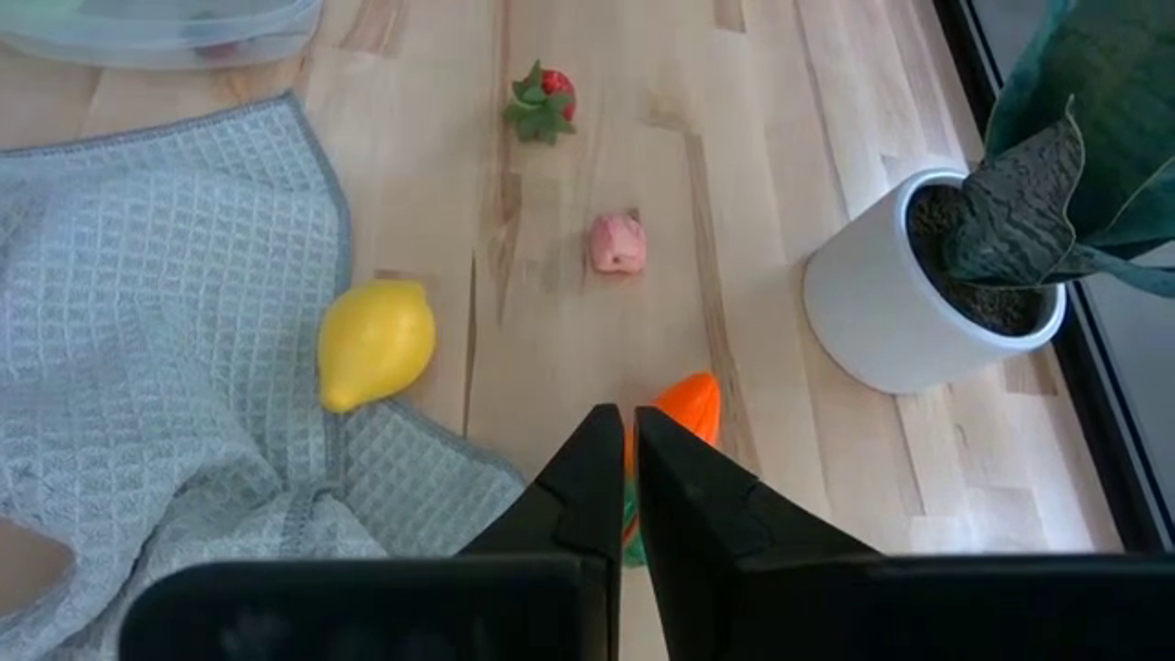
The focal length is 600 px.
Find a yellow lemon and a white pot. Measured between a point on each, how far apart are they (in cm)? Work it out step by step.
Yellow lemon: pixel (377, 333), depth ≈ 22.2 cm
White pot: pixel (900, 338), depth ≈ 28.4 cm
Offset across the image ≈ 22.7 cm
Depth offset = 28.4 − 22.2 = 6.2 cm
Total distance = √(offset across the image² + depth offset²) = √(22.7² + 6.2²) = 23.5 cm
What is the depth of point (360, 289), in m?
0.23
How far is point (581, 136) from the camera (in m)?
0.34
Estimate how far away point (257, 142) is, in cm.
27.9
